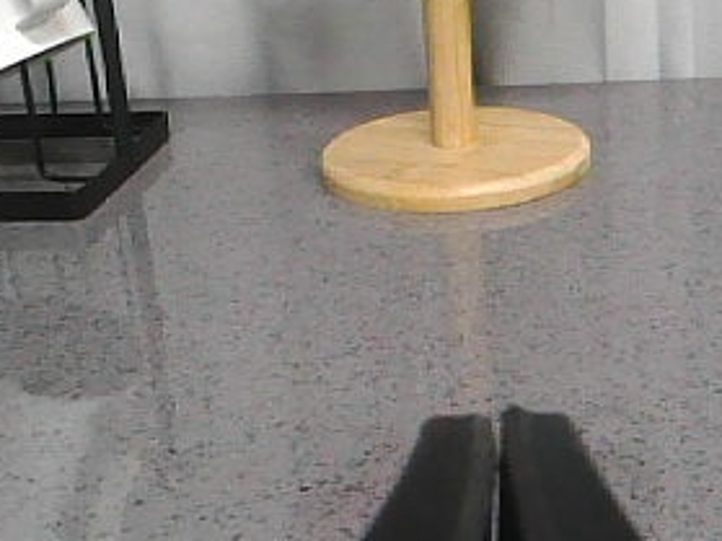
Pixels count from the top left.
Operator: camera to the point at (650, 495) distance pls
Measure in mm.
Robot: ~352 mm
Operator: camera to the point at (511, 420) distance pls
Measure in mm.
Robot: ~112 mm
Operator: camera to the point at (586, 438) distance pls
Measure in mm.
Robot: ~381 mm
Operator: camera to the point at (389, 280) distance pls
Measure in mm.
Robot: ~505 mm
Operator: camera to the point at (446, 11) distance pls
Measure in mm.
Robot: ~609 mm
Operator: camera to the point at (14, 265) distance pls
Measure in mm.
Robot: ~544 mm
